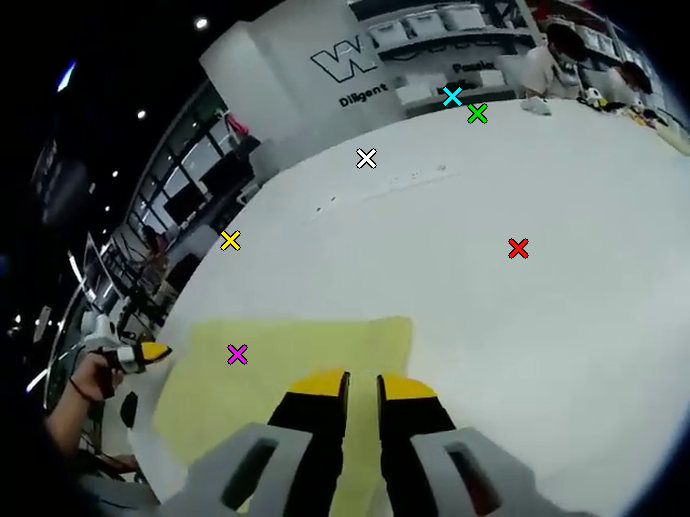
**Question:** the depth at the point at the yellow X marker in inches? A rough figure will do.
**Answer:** 23

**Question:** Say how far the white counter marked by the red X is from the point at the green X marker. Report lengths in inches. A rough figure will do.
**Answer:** 24

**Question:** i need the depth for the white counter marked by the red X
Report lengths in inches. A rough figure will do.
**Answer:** 7

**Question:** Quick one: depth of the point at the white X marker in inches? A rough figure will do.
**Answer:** 21

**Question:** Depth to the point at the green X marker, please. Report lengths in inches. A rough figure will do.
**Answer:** 20

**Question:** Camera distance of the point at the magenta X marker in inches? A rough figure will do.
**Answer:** 9

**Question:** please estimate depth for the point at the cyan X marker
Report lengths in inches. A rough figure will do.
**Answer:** 51

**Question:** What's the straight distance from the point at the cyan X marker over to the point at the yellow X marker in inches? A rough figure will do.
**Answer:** 72

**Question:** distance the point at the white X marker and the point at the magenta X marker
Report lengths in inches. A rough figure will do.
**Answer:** 20

